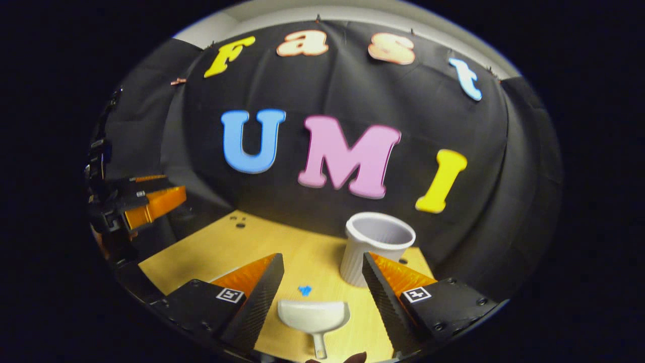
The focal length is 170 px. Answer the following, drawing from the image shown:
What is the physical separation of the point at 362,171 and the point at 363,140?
133mm

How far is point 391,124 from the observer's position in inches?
19.87

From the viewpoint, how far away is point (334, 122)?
53.9 centimetres

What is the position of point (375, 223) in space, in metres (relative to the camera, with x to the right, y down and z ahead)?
(0.181, 0.151, 0.530)

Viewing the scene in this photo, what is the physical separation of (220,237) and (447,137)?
3.601 ft

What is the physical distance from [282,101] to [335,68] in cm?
25.5

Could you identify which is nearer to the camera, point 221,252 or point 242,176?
point 221,252

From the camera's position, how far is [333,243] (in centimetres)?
75.2

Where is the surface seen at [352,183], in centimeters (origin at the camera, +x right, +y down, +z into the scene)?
(11.5, -1.0, 61.9)

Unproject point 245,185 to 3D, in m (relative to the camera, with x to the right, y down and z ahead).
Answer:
(-0.386, -0.001, 0.728)

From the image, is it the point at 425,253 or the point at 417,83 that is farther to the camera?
the point at 425,253

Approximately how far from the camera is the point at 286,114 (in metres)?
0.57

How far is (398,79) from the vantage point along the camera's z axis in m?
0.43

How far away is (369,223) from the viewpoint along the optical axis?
0.53 m

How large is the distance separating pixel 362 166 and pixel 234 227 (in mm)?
707

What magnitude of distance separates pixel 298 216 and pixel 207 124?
702 mm

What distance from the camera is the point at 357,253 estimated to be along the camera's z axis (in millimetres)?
421

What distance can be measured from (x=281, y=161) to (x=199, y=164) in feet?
1.53

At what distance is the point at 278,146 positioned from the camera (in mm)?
626

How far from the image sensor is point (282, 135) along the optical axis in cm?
60.4

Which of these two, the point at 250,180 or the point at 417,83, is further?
the point at 250,180
